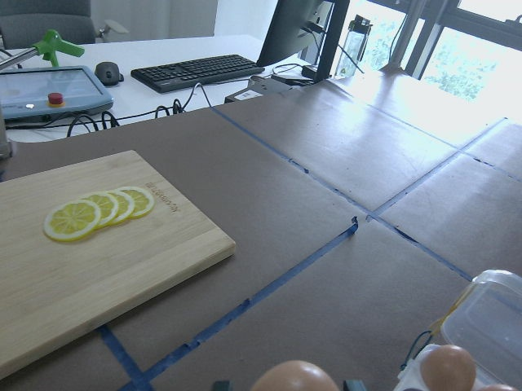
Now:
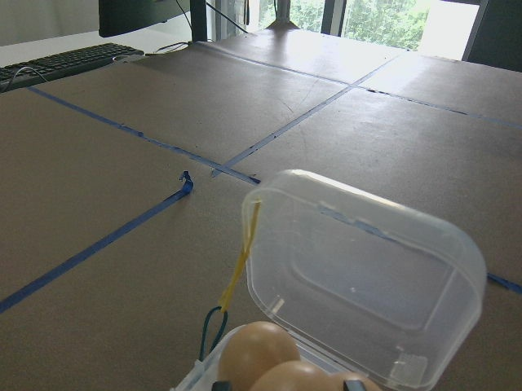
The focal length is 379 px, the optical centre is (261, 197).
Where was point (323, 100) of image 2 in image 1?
[438, 163]
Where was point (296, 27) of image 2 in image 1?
[404, 72]
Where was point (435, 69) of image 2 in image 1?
out of view
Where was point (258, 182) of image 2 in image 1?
[402, 233]
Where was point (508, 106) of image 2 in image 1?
out of view
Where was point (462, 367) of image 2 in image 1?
out of view
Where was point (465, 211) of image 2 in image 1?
out of view
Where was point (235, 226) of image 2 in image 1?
[393, 267]
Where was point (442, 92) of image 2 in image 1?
out of view
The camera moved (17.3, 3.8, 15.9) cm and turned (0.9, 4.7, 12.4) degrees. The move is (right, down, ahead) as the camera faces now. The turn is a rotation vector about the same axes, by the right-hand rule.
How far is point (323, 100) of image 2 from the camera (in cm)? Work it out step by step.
In image 1: (438, 163)
Lens distortion: small
With the camera's turn undone = (438, 163) rotated by (-0.9, -4.7, -12.4) degrees = (391, 137)
Parallax in x = 391 - 323 = 68 px
Pixels from centre = 391 - 261 = 130 px
Depth = (focal length * move right - pixels from centre * move ahead) / parallax = (379 * 17.3 - 130 * 15.9) / 68 = (6556.7 - 2067) / 68 = 4489.7 / 68 = 66.0 cm
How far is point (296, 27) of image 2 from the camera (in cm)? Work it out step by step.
In image 1: (404, 72)
Lens distortion: small
With the camera's turn undone = (404, 72) rotated by (-0.9, -4.7, -12.4) degrees = (341, 58)
Parallax in x = 341 - 296 = 45 px
Pixels from centre = 341 - 261 = 80 px
Depth = (focal length * move right - pixels from centre * move ahead) / parallax = (379 * 17.3 - 80 * 15.9) / 45 = (6556.7 - 1272) / 45 = 5284.7 / 45 = 117.4 cm
